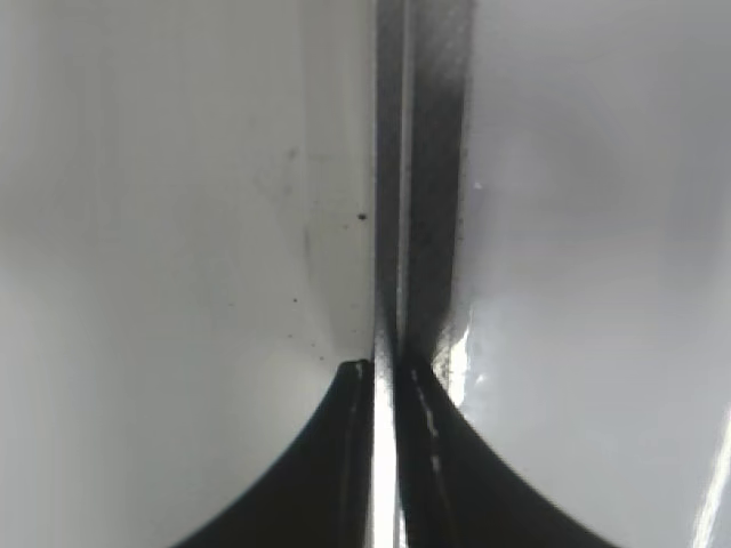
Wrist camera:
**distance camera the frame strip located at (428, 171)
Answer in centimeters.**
Estimated at 10.3 cm.

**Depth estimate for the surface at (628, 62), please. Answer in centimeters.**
Estimated at 9.5 cm.

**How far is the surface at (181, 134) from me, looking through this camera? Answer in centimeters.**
About 10.2 cm from the camera.

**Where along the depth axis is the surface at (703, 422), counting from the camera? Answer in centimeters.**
It's roughly 12.1 cm from the lens.

